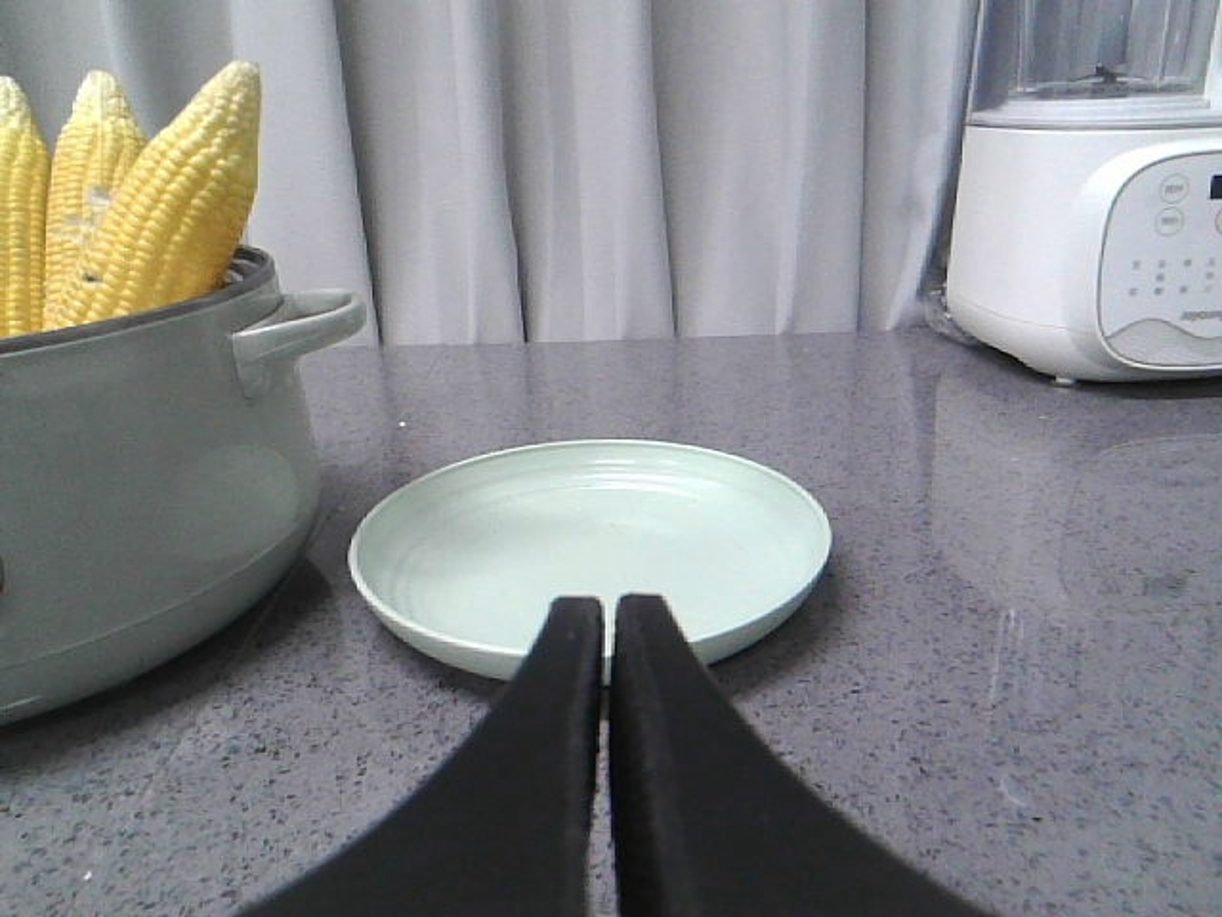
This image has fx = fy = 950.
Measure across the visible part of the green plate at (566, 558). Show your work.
Actual span ≈ 18.9 cm
Endpoints: (352, 576), (834, 536)
Span in the image = √((834 − 352)² + (576 − 536)²) = 484 px
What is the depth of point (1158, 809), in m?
0.276
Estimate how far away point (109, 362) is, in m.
0.300
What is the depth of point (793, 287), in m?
0.791
